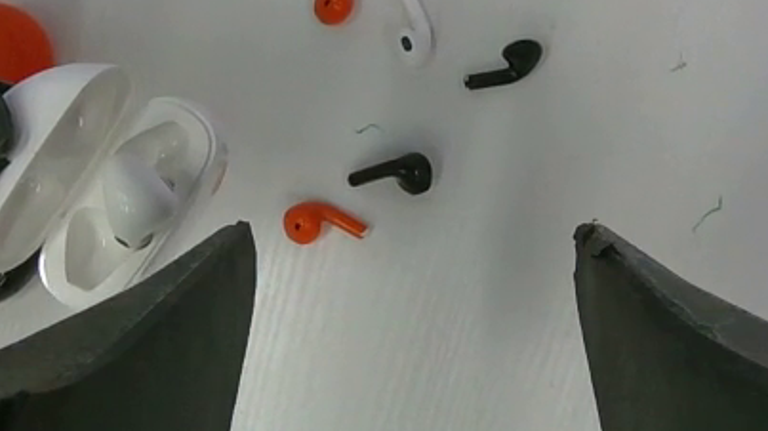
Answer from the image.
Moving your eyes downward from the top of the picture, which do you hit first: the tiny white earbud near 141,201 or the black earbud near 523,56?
The black earbud
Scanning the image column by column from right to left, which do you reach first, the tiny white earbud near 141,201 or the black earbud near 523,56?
The black earbud
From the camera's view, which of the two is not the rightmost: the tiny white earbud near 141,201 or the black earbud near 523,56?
The tiny white earbud
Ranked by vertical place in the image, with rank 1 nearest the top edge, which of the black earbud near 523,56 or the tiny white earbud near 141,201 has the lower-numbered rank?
The black earbud
